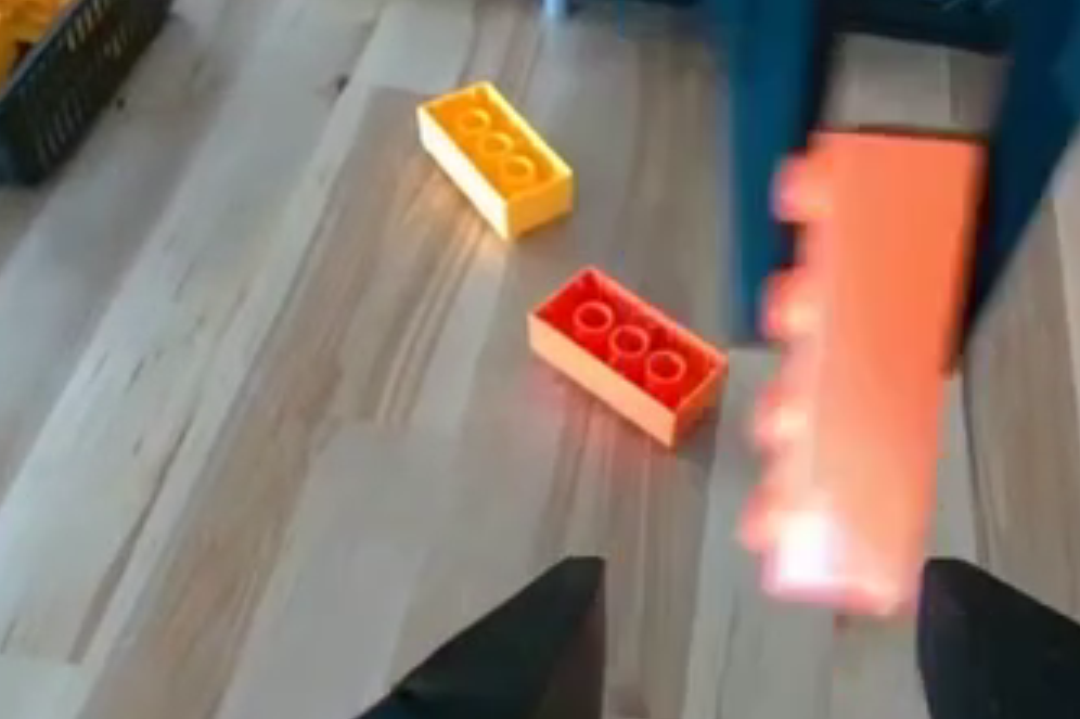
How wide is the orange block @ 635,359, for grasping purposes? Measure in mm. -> 38 mm, roughly.
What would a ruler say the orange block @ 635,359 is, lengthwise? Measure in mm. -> That's around 70 mm.
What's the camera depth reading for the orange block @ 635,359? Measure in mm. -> Its depth is about 366 mm.
